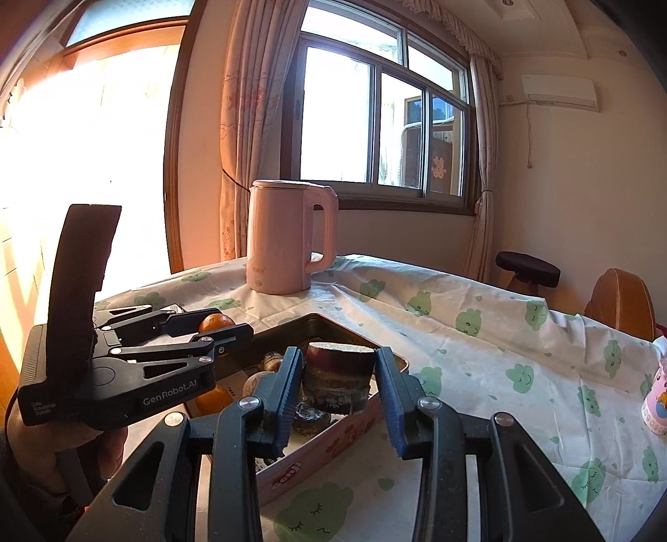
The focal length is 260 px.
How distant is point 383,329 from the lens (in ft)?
1.211

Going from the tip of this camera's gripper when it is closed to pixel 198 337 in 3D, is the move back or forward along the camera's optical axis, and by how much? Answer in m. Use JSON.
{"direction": "forward", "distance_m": 0.019}

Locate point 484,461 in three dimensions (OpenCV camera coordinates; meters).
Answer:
(0.045, 0.053, 0.055)

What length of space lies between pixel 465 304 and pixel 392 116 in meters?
1.603

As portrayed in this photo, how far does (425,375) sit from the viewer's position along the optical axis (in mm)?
280

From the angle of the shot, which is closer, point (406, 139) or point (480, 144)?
point (406, 139)

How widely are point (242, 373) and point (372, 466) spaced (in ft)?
0.579

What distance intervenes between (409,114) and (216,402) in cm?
200.5

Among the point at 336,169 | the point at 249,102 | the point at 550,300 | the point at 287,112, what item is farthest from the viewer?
the point at 550,300

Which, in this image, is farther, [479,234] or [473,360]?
[479,234]

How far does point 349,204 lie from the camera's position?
1.364 metres

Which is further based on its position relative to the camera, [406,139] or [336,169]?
[406,139]

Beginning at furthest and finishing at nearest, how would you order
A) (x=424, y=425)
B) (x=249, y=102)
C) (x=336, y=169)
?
(x=336, y=169) > (x=249, y=102) > (x=424, y=425)

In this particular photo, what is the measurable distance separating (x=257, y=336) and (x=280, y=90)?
1.106 meters

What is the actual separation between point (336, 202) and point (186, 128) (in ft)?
2.960

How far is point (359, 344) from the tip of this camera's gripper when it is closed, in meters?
0.162

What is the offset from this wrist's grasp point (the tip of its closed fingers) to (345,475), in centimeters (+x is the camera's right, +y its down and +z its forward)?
(0.6, 11.4, 3.5)

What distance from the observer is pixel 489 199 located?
1.909m

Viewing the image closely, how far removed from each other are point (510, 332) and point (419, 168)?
1727 mm

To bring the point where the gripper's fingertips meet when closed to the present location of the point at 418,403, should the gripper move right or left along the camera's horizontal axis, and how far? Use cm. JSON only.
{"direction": "right", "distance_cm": 2.5}

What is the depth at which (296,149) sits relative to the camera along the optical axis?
1.127 metres

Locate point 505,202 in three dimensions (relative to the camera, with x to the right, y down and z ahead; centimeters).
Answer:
(163.6, -82.3, 199.5)

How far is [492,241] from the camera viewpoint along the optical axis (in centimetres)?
216.4

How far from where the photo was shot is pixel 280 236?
0.455 m

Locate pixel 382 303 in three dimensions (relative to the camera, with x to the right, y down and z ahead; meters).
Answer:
(0.080, 0.029, 0.438)

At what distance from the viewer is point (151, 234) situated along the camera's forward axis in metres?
0.913

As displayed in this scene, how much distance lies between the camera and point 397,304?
1.414ft
